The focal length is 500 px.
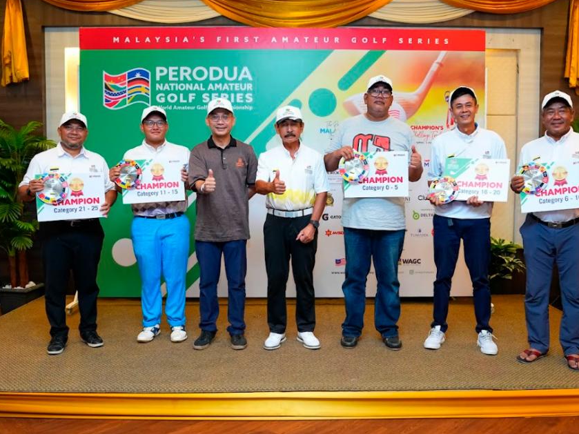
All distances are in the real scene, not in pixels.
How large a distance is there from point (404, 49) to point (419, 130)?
0.78m

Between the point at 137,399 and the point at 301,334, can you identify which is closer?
the point at 137,399

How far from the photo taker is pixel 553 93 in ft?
9.75

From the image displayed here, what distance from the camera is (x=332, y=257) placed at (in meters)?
4.78

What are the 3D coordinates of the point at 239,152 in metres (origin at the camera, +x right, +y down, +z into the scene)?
(-0.34, -0.45, 3.44)

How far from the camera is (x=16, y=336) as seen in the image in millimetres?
3856

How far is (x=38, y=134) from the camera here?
516 cm

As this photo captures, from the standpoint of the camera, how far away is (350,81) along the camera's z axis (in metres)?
4.69

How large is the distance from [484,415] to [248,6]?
13.6 ft

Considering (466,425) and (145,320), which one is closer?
(466,425)

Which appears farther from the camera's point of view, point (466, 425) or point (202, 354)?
point (202, 354)

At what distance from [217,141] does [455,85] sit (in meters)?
2.51

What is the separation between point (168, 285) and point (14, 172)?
211 cm

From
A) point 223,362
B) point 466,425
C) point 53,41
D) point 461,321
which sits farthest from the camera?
point 53,41

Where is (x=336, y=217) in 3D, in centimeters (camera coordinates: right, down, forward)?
(45, 1, 474)

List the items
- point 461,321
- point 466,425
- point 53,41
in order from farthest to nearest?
point 53,41 > point 461,321 > point 466,425

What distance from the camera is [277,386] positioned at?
9.29ft

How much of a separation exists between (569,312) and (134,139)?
3853 millimetres

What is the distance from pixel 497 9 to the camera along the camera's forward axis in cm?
491

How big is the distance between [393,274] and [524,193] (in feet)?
3.22

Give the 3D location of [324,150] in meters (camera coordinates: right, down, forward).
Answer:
(0.34, -0.64, 4.75)

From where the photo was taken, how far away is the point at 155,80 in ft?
15.4

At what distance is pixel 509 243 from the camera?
498 cm
